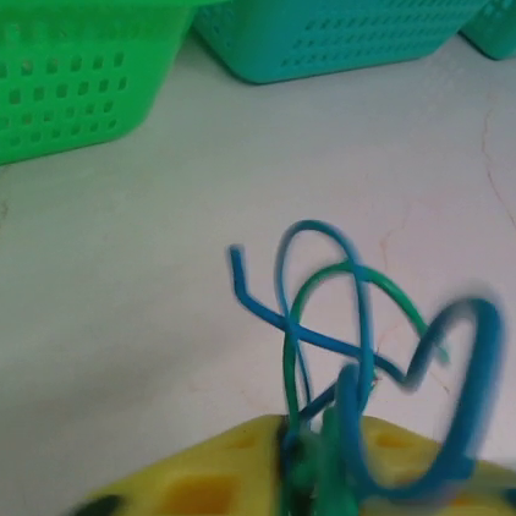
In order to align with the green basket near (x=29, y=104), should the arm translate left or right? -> Left.
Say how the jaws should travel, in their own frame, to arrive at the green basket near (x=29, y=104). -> 9.4 cm left, 5.1 cm up and 9.4 cm forward.
